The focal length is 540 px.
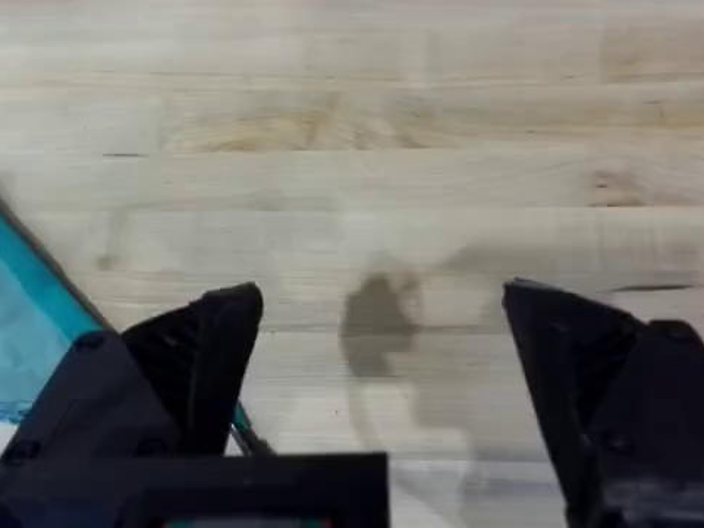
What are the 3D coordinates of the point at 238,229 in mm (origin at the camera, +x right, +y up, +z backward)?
(-85, 26, -408)

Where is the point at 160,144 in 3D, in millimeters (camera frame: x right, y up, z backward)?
(-147, 93, -421)

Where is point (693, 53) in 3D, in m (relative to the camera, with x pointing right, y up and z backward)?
(0.244, 0.151, -0.370)

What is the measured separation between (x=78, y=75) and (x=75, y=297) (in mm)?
176

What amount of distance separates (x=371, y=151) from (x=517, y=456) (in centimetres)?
24.1

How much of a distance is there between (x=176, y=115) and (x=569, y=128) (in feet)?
0.970

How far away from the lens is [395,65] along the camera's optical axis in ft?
1.309

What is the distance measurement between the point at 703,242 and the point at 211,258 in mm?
352

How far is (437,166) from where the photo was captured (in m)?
0.390

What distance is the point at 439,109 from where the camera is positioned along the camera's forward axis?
39.2 centimetres

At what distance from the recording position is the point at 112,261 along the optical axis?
1.378 ft

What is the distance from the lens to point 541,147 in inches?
14.96

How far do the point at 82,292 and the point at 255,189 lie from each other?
15.5 centimetres

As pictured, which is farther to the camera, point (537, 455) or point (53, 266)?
point (53, 266)

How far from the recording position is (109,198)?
0.424m

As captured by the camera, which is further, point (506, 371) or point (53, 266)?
point (53, 266)

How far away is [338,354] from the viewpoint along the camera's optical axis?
39.1cm

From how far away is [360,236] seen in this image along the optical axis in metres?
0.394

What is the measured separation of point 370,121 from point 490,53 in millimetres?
102

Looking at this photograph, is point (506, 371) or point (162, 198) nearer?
point (506, 371)

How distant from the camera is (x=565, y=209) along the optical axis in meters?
0.375
